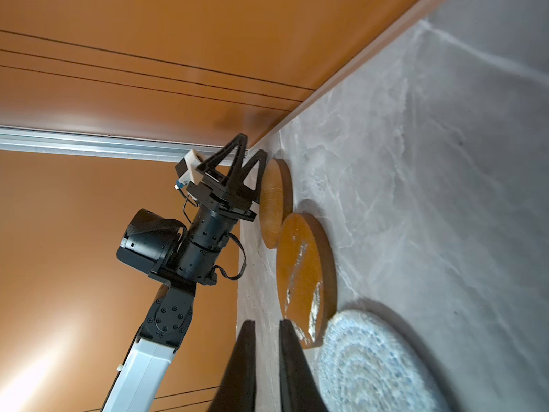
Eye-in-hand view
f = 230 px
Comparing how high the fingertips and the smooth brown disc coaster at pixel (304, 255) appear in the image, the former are lower.
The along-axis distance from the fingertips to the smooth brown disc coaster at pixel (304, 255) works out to 9.3 centimeters.
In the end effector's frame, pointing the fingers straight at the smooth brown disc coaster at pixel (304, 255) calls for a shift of 3.1 centimeters to the right and 4.0 centimeters down.
